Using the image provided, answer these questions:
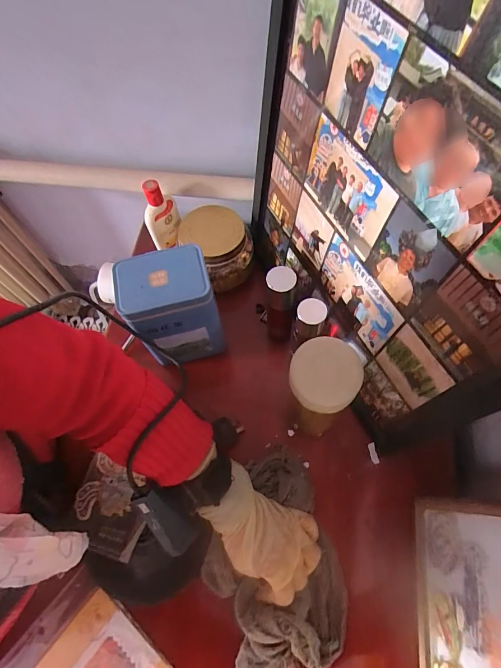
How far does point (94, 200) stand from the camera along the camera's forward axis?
0.72m

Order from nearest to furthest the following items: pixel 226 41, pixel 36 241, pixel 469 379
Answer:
1. pixel 469 379
2. pixel 226 41
3. pixel 36 241

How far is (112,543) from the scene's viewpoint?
1.367 ft

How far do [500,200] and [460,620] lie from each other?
379 millimetres

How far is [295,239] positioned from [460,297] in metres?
0.24

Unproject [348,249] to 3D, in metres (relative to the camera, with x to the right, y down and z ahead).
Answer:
(0.101, -0.086, 0.368)

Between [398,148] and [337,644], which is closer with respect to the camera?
[398,148]

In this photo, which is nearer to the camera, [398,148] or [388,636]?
[398,148]

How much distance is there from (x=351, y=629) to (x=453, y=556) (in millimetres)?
335

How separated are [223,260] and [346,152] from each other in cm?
24.8

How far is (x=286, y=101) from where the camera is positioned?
37.0 centimetres

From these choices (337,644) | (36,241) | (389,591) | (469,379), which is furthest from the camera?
(36,241)

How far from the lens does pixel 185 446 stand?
34.3 cm

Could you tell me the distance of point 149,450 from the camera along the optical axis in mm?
320

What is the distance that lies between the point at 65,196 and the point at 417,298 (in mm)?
712

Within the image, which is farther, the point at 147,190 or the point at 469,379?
the point at 147,190

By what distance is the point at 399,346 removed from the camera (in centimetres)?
35.4

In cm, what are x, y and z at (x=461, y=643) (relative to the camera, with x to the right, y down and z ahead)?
(19.9, 29.1, 33.9)

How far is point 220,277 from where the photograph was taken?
552 millimetres

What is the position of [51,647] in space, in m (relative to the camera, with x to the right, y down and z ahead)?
(-0.224, 0.354, 0.406)

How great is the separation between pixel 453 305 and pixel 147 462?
0.944 ft

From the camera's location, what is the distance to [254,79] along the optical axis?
0.43 metres

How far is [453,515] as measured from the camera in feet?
1.25
